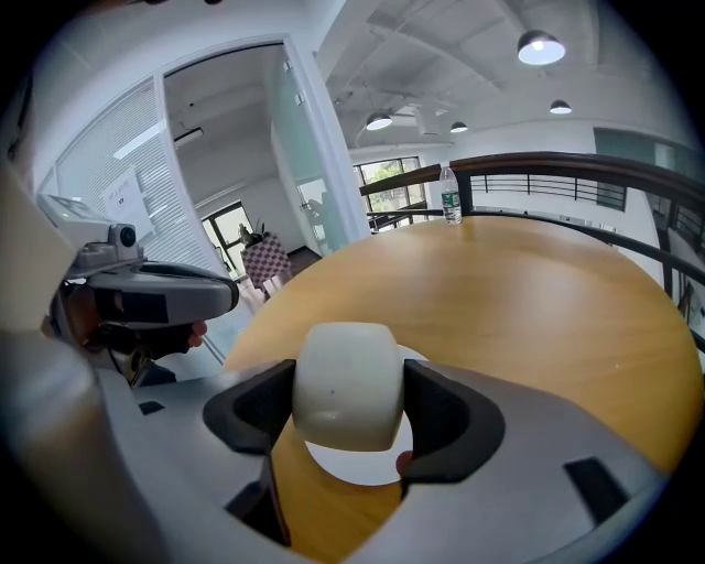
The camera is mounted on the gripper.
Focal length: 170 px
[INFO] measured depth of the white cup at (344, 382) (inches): 2.6
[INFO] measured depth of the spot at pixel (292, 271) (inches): 119.7
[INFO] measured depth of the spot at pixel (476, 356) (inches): 5.9
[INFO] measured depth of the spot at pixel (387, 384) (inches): 2.6
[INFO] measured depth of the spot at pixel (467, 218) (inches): 21.4
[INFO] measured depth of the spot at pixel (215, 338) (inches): 36.9
